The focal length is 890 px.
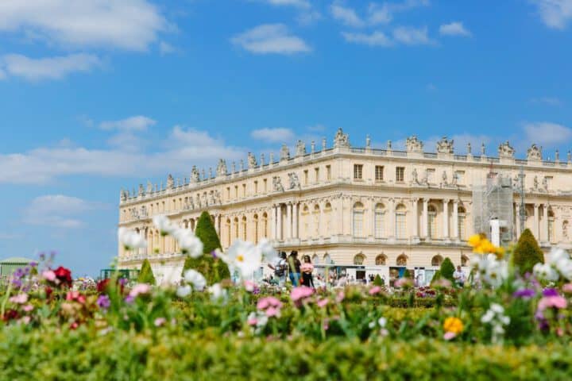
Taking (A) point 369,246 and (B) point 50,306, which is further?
(A) point 369,246

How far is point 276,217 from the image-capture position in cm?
6212

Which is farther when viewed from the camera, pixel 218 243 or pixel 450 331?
pixel 218 243

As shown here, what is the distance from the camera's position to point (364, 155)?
57.4m

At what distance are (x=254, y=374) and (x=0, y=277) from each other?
21.7 metres

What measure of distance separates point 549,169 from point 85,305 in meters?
60.3

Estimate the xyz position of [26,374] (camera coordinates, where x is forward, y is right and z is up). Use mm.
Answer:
(6539, -1902, -1349)

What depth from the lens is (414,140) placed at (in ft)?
195

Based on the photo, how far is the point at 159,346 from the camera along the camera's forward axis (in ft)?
20.3

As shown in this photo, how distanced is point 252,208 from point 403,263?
13.2m

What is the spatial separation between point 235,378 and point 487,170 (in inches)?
2249

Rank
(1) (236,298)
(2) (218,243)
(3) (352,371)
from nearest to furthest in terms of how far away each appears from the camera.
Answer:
(3) (352,371)
(1) (236,298)
(2) (218,243)

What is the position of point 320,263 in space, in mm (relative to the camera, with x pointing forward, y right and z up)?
(56625, 2195, -4616)

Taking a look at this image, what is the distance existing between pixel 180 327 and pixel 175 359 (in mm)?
1220

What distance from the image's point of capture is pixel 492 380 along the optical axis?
553 cm

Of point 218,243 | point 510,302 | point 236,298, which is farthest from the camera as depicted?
point 218,243

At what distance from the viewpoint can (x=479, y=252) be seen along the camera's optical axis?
7.22 metres

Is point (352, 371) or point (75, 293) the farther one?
point (75, 293)

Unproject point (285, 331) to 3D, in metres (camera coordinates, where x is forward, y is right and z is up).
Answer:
(8.04, 0.00, -1.27)

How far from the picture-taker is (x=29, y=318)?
27.7 ft

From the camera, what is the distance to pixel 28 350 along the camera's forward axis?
662 cm

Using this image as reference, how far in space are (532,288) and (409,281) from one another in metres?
1.11

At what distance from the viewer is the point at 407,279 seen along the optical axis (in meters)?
8.19
